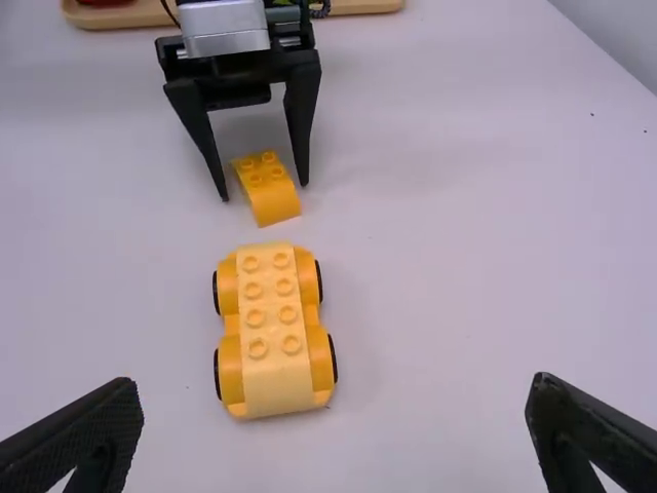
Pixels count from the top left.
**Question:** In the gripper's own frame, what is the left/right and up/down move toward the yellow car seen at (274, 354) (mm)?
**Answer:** 27 millimeters left; 54 millimeters down

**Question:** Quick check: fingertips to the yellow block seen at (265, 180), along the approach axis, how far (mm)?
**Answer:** 202 millimeters

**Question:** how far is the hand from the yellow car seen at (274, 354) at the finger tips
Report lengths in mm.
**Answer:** 99 millimeters

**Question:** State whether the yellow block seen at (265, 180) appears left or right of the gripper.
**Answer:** Left

